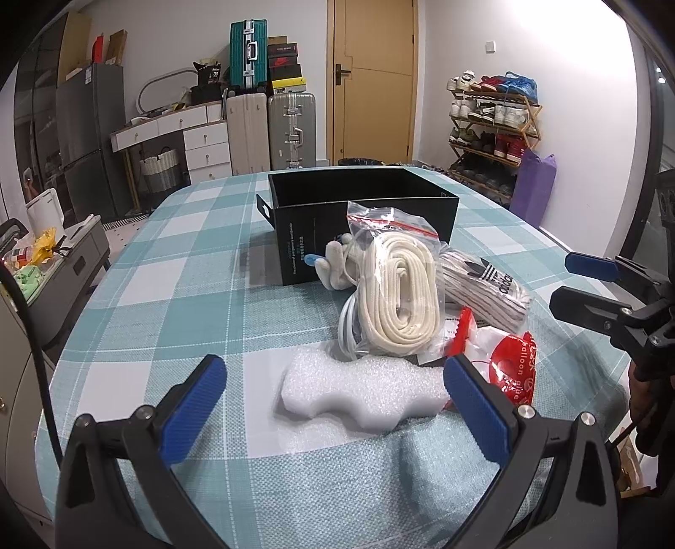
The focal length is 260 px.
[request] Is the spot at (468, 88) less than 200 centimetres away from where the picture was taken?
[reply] Yep.
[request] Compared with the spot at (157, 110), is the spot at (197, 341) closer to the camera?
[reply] Yep.
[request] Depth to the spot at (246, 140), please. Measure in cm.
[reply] 159 centimetres.
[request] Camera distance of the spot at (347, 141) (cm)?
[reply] 222 centimetres.
